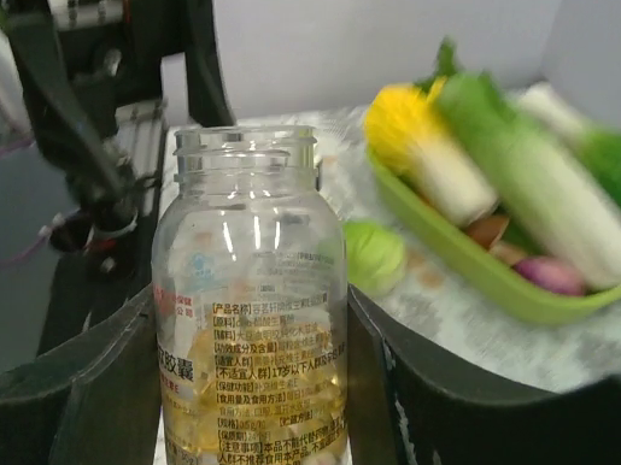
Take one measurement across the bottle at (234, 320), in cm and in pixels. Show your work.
True span ≈ 4.7 cm
Edge pixels: (157, 322), (345, 318)
Span in the image = √((345 − 157)² + (322 − 318)²) = 188 px
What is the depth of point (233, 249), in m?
0.108
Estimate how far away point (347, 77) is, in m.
0.886
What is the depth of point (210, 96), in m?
0.347
